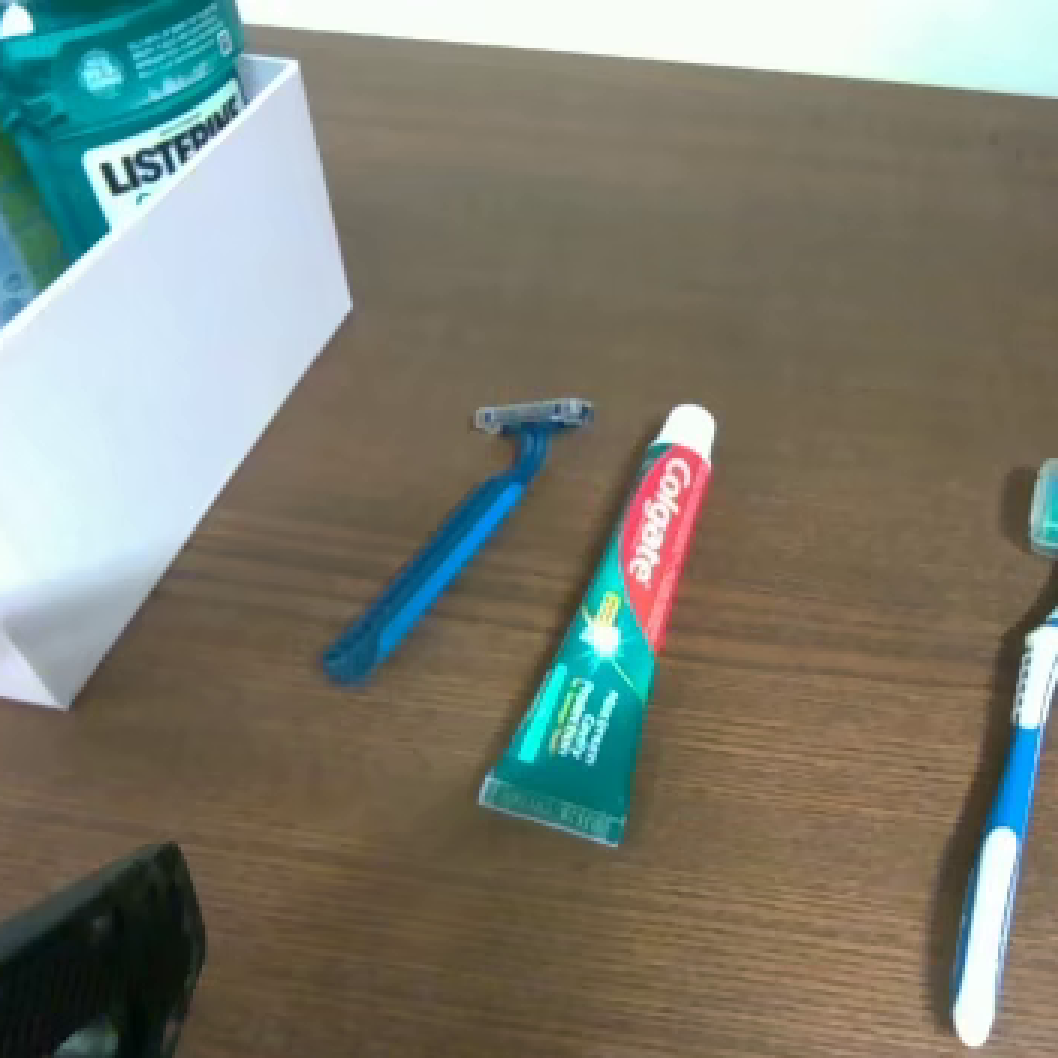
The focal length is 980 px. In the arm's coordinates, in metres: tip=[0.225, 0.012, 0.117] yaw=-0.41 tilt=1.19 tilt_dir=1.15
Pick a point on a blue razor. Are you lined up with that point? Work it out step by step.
Blue razor: pixel (529, 420)
Spot straight below the gripper: below the image
Error right in the image ≈ -0.044 m
Error up in the image ≈ 0.220 m
Image right, in the arm's axes = (cos(yaw), sin(yaw)) = (cos(-0.41), sin(-0.41)) = (0.917, -0.399)
Image up, in the arm's axes = (-sin(yaw), cos(yaw)) = (0.399, 0.917)
Move = error right * image right + error up * image up = -0.044 * (0.917, -0.399) + 0.220 * (0.399, 0.917) = (0.047, 0.219) m
New position = tip + move = (0.225, 0.012) + (0.047, 0.219) = (0.272, 0.231) m
Length of the move = sqrt(0.047^2 + 0.219^2) = 0.224 m
Lined up (within 0.02 m)? 0.224 >= 0.02, so no
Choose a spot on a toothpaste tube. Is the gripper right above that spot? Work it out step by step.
Toothpaste tube: pixel (562, 779)
Spot straight below the gripper: below the image
Error right in the image ≈ -0.021 m
Error up in the image ≈ 0.081 m
Image right, in the arm's axes = (cos(yaw), sin(yaw)) = (cos(-0.41), sin(-0.41)) = (0.917, -0.399)
Image up, in the arm's axes = (-sin(yaw), cos(yaw)) = (0.399, 0.917)
Move = error right * image right + error up * image up = -0.021 * (0.917, -0.399) + 0.081 * (0.399, 0.917) = (0.013, 0.083) m
New position = tip + move = (0.225, 0.012) + (0.013, 0.083) = (0.238, 0.095) m
Length of the move = sqrt(0.013^2 + 0.083^2) = 0.084 m
Lined up (within 0.02 m)? 0.084 >= 0.02, so no
